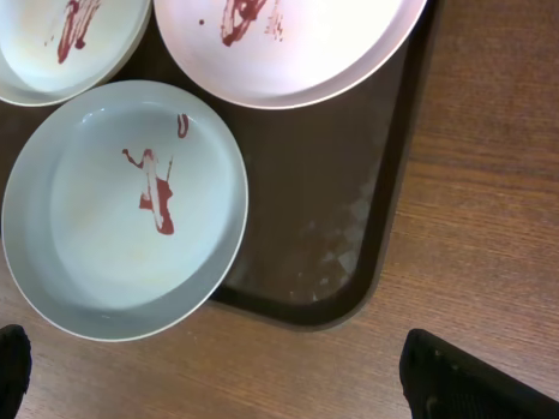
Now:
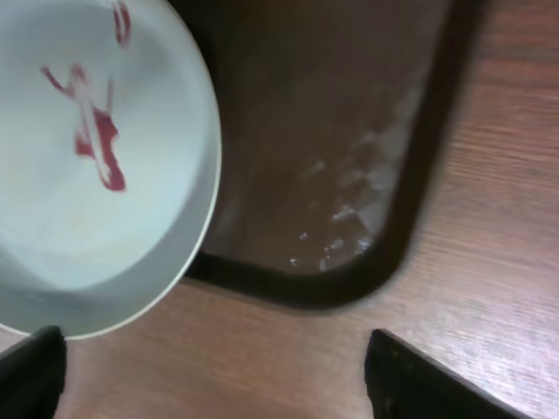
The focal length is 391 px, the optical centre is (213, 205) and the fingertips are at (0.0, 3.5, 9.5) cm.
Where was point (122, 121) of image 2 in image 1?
[176, 188]
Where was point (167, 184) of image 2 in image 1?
[205, 231]
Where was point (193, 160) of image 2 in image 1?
[225, 215]
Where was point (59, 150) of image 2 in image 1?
[125, 204]
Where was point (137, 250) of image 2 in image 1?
[176, 280]
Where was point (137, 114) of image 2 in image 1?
[187, 184]
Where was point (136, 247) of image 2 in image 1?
[175, 278]
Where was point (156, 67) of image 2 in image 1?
[203, 155]
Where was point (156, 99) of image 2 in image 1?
[202, 174]
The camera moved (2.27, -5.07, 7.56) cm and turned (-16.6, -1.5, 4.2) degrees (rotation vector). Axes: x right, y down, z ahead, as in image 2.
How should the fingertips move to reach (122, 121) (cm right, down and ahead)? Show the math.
In image 1: (176, 188)
Lens distortion: small
Without the rotation = (176, 188) rotated by (16.6, 1.5, -4.2) degrees = (179, 73)
Shift in x = 179 − 122 = 57 px
Pixels from centre = 179 − 213 = -34 px
Depth = (focal length × move right − pixels from centre × move ahead) / shift = (391 × 2.27 − (-34) × 7.56) / 57 = (887.57 − (-257.04)) / 57 = 1144.61 / 57 = 20.1 cm
Right of the camera = (x − centre x) × depth / focal length = (122 − 213) × 20.1 / 391 = -4.7 cm
Down from the camera = (y − centre y) × depth / focal length = (121 − 205) × 20.1 / 391 = -4.3 cm
From the fingertips = (right, down, depth) − fingertips = (-4.7, -4.3, 20.1) − (0.0, 3.5, 9.5) = (-4.7, -7.8, 10.6) cm
Is that point where the fingertips would close? no
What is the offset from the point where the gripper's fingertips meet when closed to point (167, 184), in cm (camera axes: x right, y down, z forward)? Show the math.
In image 1: (205, 231)
Lens distortion: small
Without the rotation = (205, 231) rotated by (16.6, 1.5, -4.2) degrees = (213, 116)
Shift in y = 116 − 184 = -68 px
Pixels from centre = 116 − 205 = -89 px
Depth = (focal length × move down − pixels from centre × move ahead) / shift = (391 × (-5.07) − (-89) × 7.56) / (-68) = (-1982.37 − (-672.84)) / (-68) = -1309.53 / (-68) = 19.3 cm
Right of the camera = (x − centre x) × depth / focal length = (167 − 213) × 19.3 / 391 = -2.3 cm
Down from the camera = (y − centre y) × depth / focal length = (184 − 205) × 19.3 / 391 = -1.0 cm
From the fingertips = (right, down, depth) − fingertips = (-2.3, -1.0, 19.3) − (0.0, 3.5, 9.5) = (-2.3, -4.5, 9.8) cm
Is that point where the fingertips would close? no
